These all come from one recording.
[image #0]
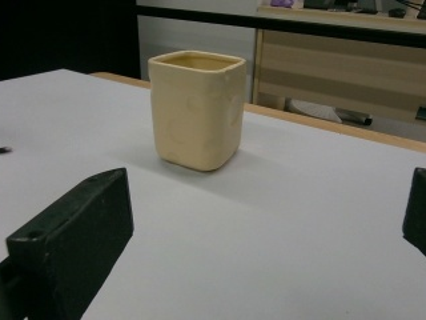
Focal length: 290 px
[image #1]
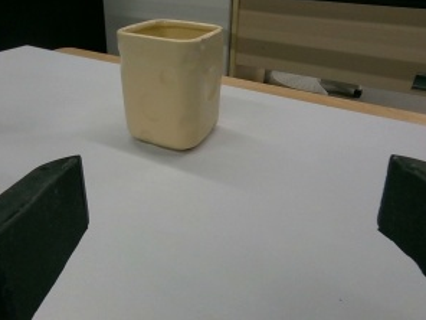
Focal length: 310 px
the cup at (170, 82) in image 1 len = 5.4 inches
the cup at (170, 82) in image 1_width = 3.8 inches
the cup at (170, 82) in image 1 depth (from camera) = 10.6 inches
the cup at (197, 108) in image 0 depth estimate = 10.6 inches
